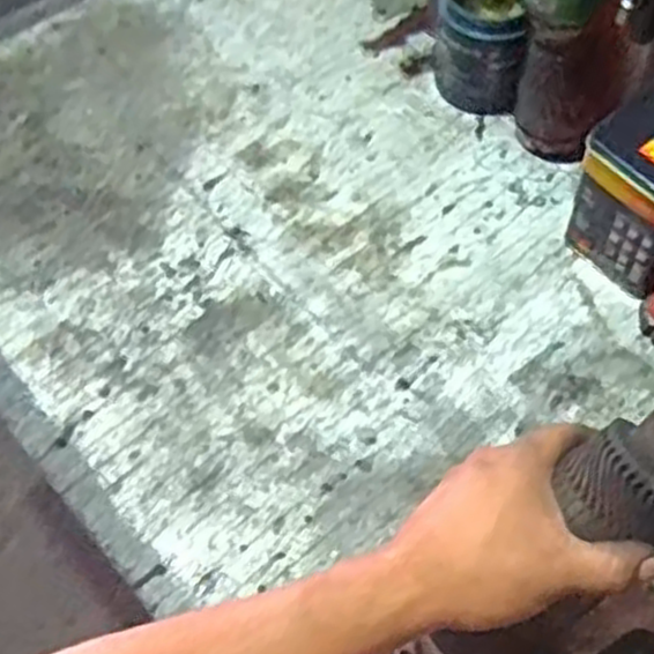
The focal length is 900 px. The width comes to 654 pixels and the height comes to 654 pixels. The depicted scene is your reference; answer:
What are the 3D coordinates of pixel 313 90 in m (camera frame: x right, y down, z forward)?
(-0.010, -0.223, 0.898)

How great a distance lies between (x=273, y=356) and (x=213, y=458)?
0.098m

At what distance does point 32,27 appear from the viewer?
3.196 feet

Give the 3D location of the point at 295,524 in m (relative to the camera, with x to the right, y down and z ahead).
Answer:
(-0.023, 0.146, 0.659)

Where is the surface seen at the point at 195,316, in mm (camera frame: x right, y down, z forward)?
(-106, -7, 766)

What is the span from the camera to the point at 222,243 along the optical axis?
80.4cm

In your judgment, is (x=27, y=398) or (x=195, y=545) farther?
(x=27, y=398)

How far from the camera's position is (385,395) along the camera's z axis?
71.1cm

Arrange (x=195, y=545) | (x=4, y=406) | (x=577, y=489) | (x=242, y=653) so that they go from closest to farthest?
(x=242, y=653), (x=577, y=489), (x=195, y=545), (x=4, y=406)

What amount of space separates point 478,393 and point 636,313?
6.09 inches

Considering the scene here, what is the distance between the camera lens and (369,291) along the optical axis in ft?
2.521

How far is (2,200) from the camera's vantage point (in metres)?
0.847

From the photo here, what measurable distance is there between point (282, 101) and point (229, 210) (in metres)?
0.139

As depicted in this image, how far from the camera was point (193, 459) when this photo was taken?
0.694 meters

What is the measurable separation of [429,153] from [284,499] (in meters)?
0.361

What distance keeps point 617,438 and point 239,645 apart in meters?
0.220

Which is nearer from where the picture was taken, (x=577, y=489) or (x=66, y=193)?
(x=577, y=489)

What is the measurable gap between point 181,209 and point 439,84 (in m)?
0.277

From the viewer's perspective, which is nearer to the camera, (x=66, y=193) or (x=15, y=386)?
(x=15, y=386)

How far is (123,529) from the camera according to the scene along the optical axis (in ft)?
2.182

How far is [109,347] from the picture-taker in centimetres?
75.3

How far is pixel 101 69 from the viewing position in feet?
3.045

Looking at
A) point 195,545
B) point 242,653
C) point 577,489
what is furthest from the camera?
point 195,545
